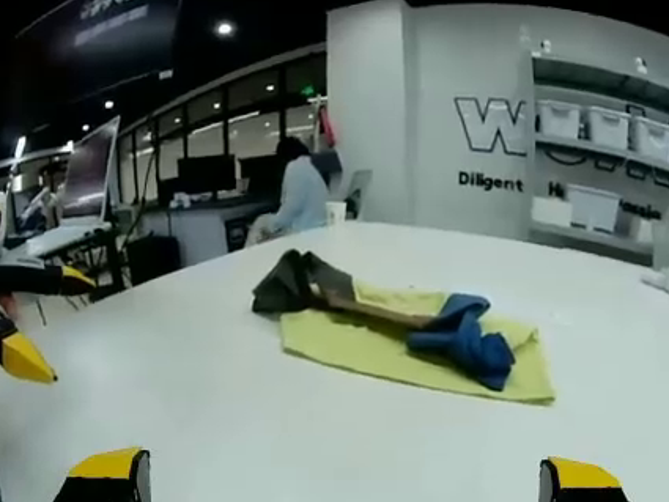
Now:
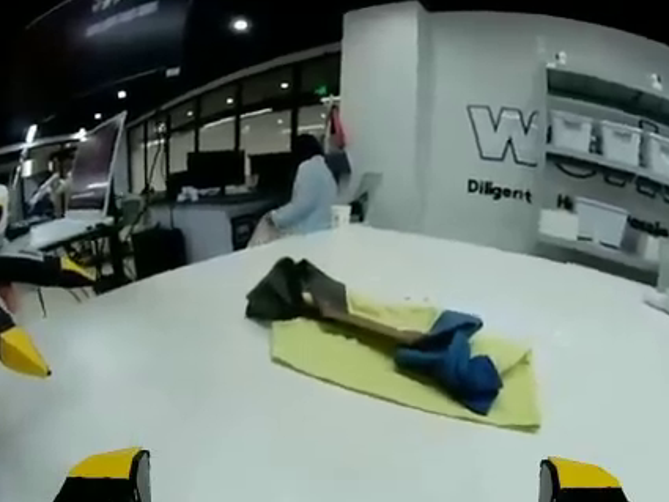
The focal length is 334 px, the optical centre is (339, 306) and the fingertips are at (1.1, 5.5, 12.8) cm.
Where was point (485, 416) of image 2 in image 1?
[500, 391]
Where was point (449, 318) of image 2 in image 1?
[457, 301]
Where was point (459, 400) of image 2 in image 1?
[474, 377]
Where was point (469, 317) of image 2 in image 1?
[477, 298]
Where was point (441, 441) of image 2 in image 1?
[452, 422]
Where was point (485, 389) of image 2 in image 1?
[498, 366]
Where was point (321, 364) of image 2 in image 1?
[333, 352]
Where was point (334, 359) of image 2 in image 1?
[345, 347]
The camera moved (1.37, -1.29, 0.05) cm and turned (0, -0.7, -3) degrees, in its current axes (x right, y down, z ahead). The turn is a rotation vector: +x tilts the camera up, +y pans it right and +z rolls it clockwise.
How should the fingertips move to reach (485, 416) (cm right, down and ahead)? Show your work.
Match in image 1: (500, 391)
Lens distortion: too large to triangulate
Depth by eye: about 27.1 cm
Right of the camera: about 13.2 cm
Down from the camera: about 9.9 cm
From the fingertips = (right, down, depth) - fingertips = (13.2, 9.9, 27.1) - (1.1, 5.5, 12.8) = (12.1, 4.4, 14.3) cm
If I closed now, would that point be between the fingertips? no
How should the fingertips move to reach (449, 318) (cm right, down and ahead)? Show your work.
Match in image 1: (457, 301)
Lens distortion: small
With the camera's turn undone = (457, 301) rotated by (0, 0.7, 3) degrees = (462, 307)
Disparity in x = 462 - 449 = 13 px
Pixels from centre = 462 - 339 = 123 px
Depth = (focal length * move right - pixels from centre * move ahead) / disparity = (334 * 1.37 - 123 * 0.05) / 13 = (457.58 - 6.15) / 13 = 451.43 / 13 = 34.7 cm
Right of the camera: about 11.9 cm
Down from the camera: about 1.3 cm
From the fingertips = (right, down, depth) - fingertips = (11.9, 1.3, 34.7) - (1.1, 5.5, 12.8) = (10.8, -4.2, 21.9) cm
If I closed now, would that point be between the fingertips? no
